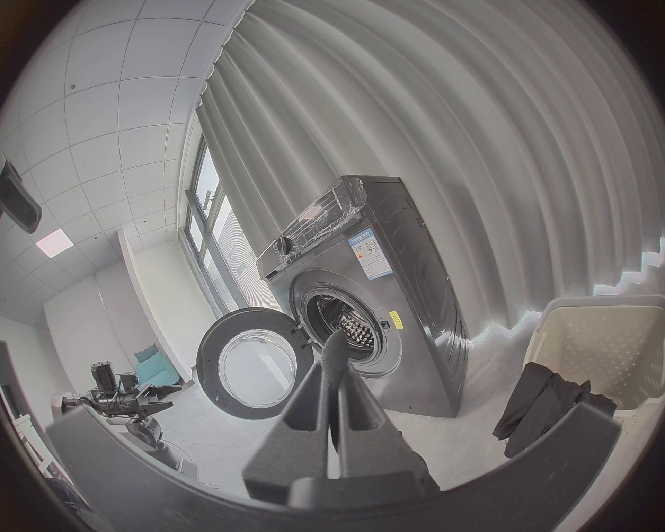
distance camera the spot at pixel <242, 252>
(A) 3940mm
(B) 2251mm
B
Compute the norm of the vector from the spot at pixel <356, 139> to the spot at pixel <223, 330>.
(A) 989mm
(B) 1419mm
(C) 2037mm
A
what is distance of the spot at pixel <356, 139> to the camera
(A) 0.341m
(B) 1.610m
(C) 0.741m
C
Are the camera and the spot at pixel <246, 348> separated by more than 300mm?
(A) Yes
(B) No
A
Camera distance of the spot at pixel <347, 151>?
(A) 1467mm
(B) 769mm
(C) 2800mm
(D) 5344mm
B
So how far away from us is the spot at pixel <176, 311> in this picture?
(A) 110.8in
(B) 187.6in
A
